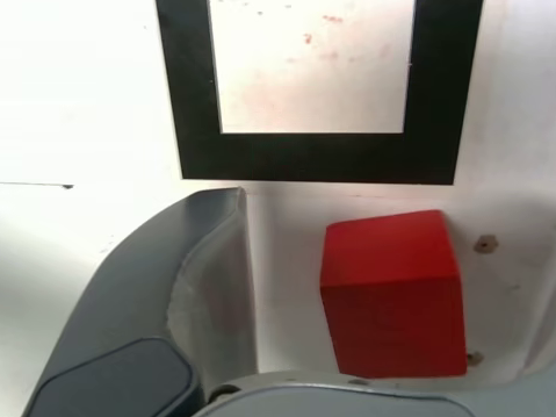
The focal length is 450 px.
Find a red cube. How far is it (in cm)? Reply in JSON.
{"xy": [390, 284], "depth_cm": 13.5}
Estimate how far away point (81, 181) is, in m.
0.189
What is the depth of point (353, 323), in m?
0.144
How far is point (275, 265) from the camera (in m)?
0.187
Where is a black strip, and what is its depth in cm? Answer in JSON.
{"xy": [419, 156], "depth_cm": 15.1}
